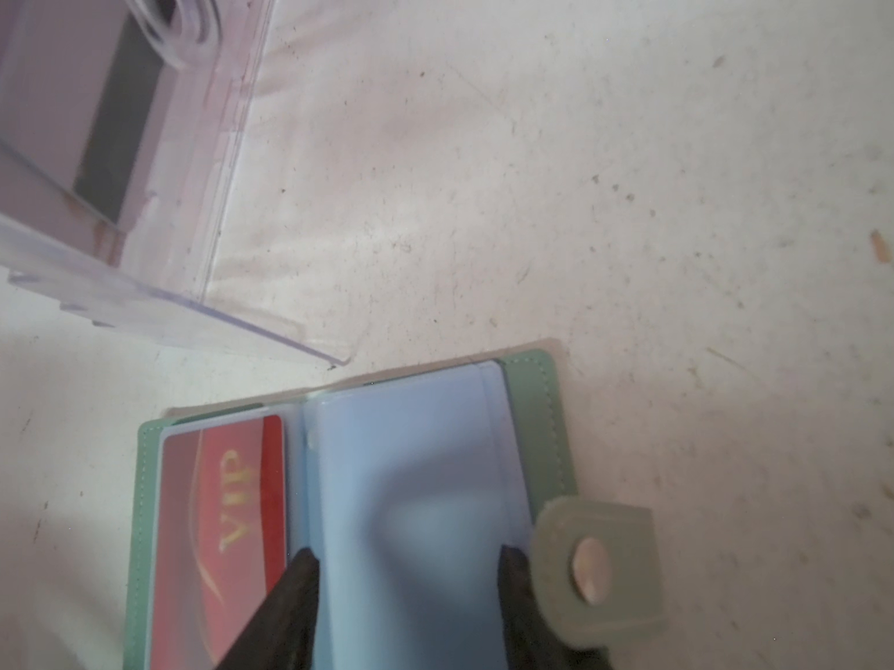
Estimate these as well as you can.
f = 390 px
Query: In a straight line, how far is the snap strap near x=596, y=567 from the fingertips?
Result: 1.8 inches
